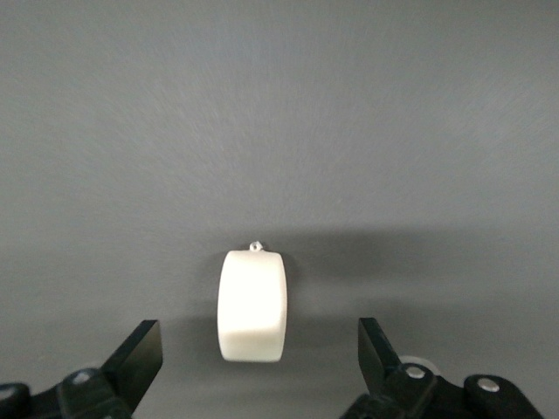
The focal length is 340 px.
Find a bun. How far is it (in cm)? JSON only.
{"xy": [251, 305], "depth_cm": 17.2}
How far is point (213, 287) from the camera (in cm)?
21.2
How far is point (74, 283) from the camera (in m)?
0.210
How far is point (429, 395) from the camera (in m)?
0.096
